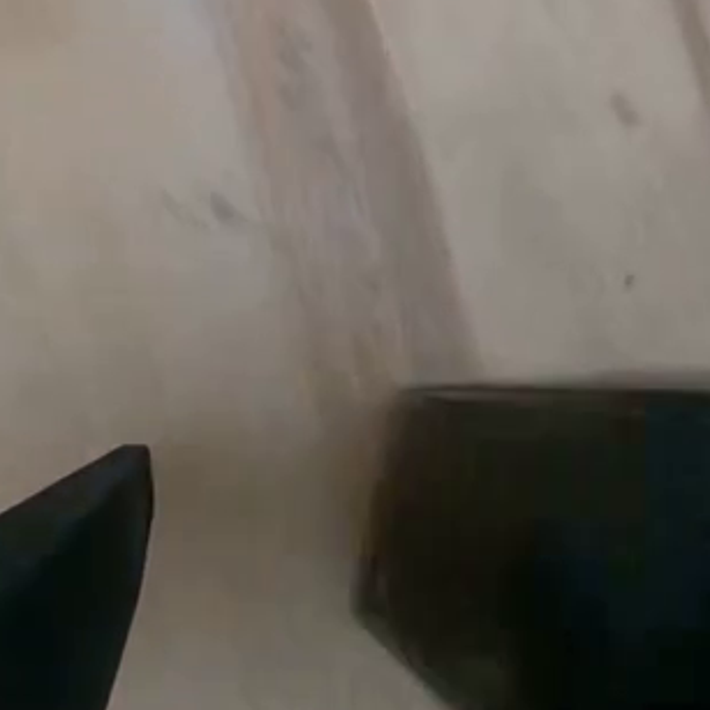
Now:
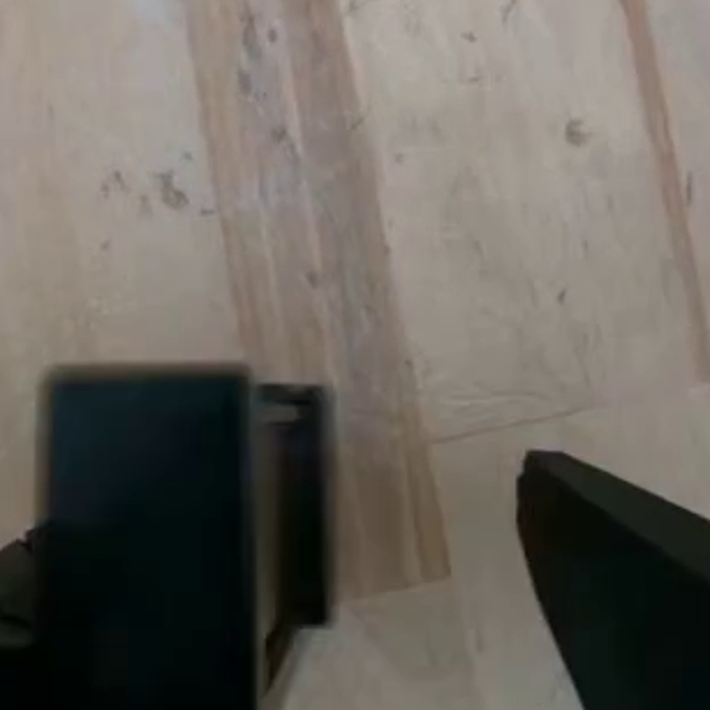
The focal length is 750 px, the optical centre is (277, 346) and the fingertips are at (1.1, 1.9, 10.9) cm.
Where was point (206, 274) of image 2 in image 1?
[261, 285]
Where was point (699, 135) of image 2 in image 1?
out of view
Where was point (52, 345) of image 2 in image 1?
[114, 365]
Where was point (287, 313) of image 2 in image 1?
[347, 317]
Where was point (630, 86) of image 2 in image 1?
[681, 60]
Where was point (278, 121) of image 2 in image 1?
[321, 130]
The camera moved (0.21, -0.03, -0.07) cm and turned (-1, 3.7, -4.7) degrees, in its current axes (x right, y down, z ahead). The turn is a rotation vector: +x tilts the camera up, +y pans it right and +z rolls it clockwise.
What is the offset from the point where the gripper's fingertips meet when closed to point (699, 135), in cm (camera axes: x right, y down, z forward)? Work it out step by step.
Match in image 1: out of view, so can't triangulate
Depth by eye ≈ 11.9 cm
Right of the camera = (x − centre x) × depth ÷ focal length = (699 − 277) × 11.9 ÷ 750 = 6.7 cm
Down from the camera = (y − centre y) × depth ÷ focal length = (135 − 346) × 11.9 ÷ 750 = -3.3 cm
From the fingertips = (right, down, depth) − fingertips = (6.7, -3.3, 11.9) − (1.1, 1.9, 10.9) = (5.6, -5.2, 1.0) cm
Between the fingers? no
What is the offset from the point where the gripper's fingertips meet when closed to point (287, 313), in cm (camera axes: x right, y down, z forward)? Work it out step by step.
Match in image 1: (347, 317)
Lens distortion: small
Without the rotation = (347, 317) rotated by (1, -3.7, 4.7) degrees = (301, 308)
Disparity in x = 301 − 287 = 14 px
Pixels from centre = 301 − 277 = 24 px
Depth = (focal length × move right − pixels from centre × move ahead) ÷ disparity = (750 × 0.21 − 24 × (-0.07)) ÷ 14 = (157.5 − (-1.68)) ÷ 14 = 159.18 ÷ 14 = 11.4 cm
Right of the camera = (x − centre x) × depth ÷ focal length = (287 − 277) × 11.4 ÷ 750 = 0.2 cm
Down from the camera = (y − centre y) × depth ÷ focal length = (313 − 346) × 11.4 ÷ 750 = -0.5 cm
From the fingertips = (right, down, depth) − fingertips = (0.2, -0.5, 11.4) − (1.1, 1.9, 10.9) = (-0.9, -2.4, 0.5) cm
Between the fingers? no
